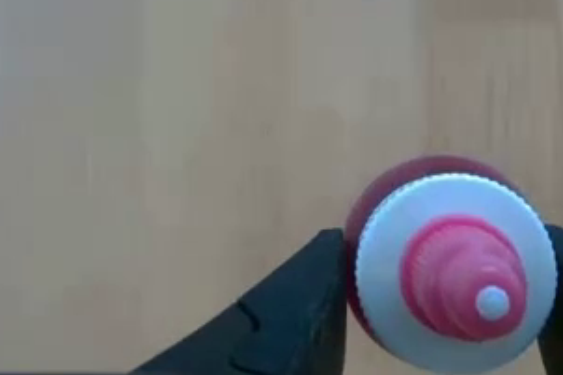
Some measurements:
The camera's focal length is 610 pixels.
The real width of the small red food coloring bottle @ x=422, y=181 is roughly 0.03 metres.
